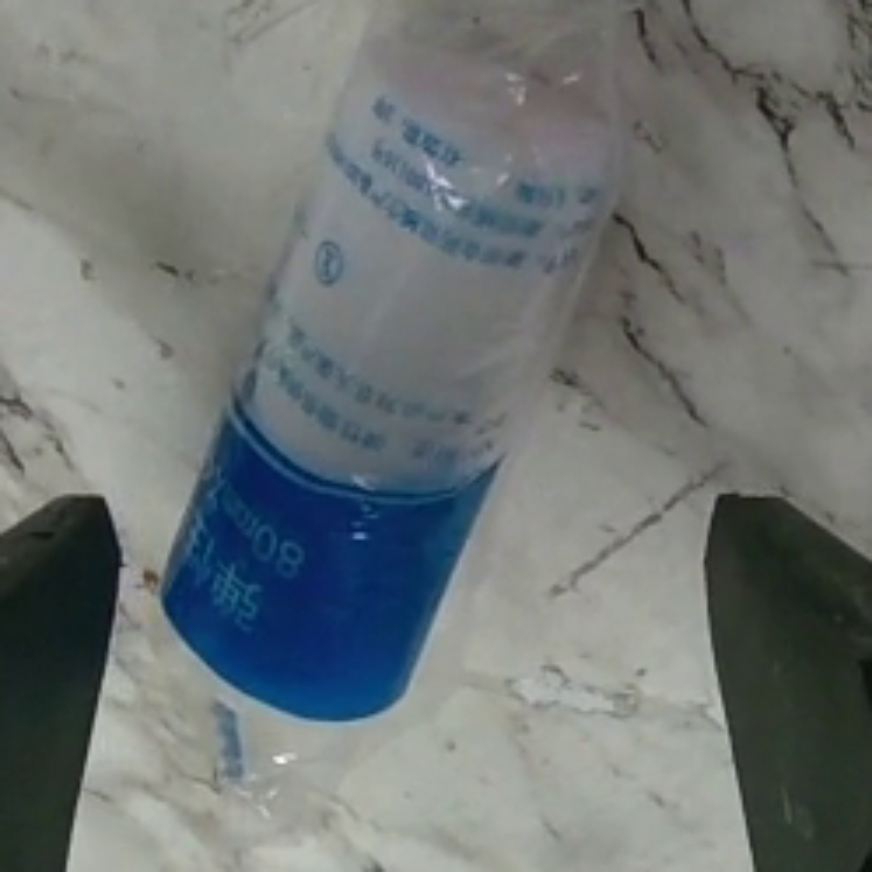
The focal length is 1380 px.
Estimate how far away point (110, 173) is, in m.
0.178
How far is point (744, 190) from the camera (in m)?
0.163
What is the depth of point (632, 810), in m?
0.203
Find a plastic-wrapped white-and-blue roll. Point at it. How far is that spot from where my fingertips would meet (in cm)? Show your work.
Where the fingertips would meet: at (408, 519), depth: about 14.9 cm
Plastic-wrapped white-and-blue roll: at (453, 211), depth: about 13.7 cm
Ahead = object depth - fingertip depth = 13.7 - 14.9 = -1.2 cm
Right of the fingertips: about 0.5 cm
Down from the fingertips: about -3.2 cm
Distance = sqrt(ahead^2 + right^2 + down^2) = sqrt((-1.2)^2 + 0.5^2 + (-3.2)^2) = 3.5 cm
